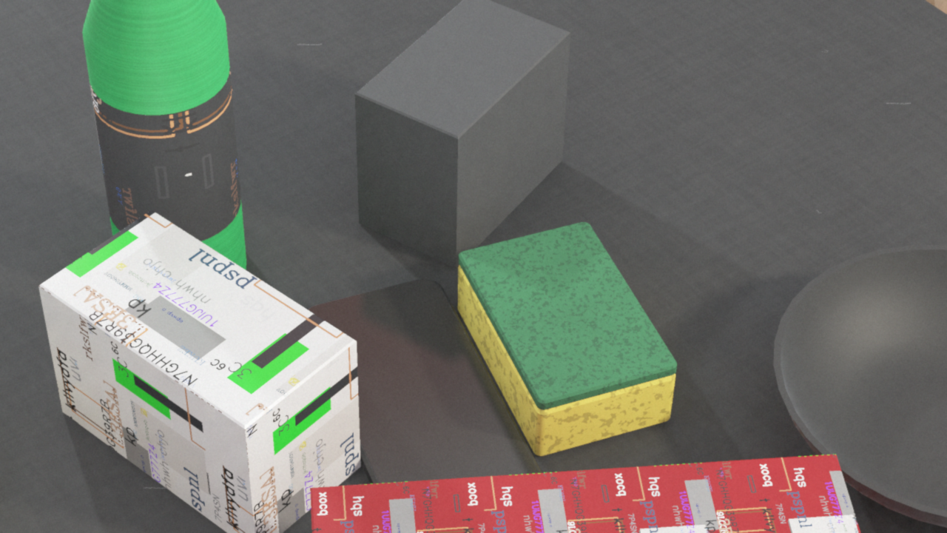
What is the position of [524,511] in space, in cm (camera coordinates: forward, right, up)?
(71.6, 1.9, -9.1)

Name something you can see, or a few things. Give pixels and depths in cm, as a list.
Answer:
- phone [424, 389]: 83.9 cm
- sponge [564, 337]: 82.5 cm

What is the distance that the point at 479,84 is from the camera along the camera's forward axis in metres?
0.880

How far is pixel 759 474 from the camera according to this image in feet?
2.399

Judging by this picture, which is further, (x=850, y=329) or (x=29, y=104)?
(x=29, y=104)

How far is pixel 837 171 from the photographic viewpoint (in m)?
0.964

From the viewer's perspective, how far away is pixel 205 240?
0.861 metres

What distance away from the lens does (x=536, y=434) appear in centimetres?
81.3

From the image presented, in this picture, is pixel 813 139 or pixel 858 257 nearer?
pixel 858 257

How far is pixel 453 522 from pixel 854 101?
40.3 centimetres

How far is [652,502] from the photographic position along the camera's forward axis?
0.720 m

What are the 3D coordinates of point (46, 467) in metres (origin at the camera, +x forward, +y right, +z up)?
(0.814, -0.181, -0.085)

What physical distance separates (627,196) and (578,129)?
0.057m

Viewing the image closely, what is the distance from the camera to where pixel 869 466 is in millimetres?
817

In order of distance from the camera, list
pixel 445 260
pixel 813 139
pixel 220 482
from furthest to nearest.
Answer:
pixel 813 139 > pixel 445 260 > pixel 220 482

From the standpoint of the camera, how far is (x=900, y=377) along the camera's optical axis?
856mm

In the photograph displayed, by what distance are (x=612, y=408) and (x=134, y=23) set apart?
0.840 feet

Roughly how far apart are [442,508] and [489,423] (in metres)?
0.113
